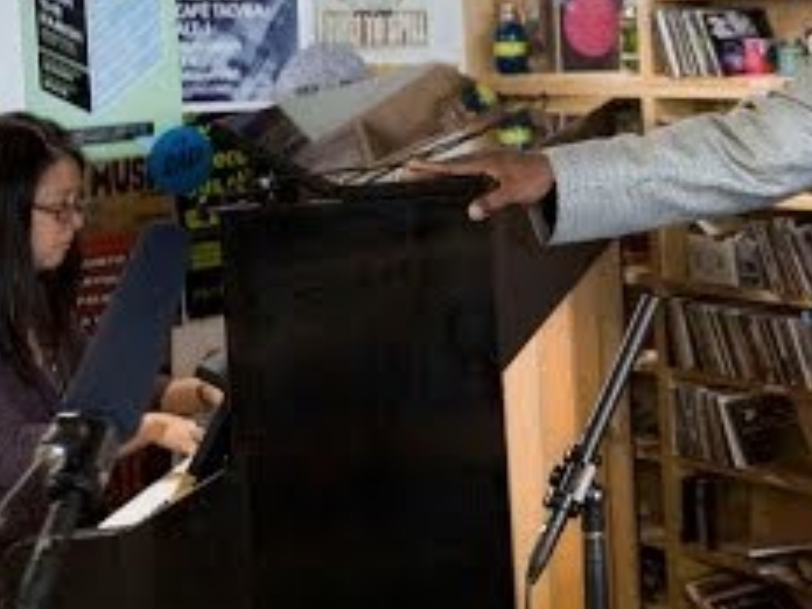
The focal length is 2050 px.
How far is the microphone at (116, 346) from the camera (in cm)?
124.0
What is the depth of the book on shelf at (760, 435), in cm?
451.6
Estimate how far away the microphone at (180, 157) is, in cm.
428.5
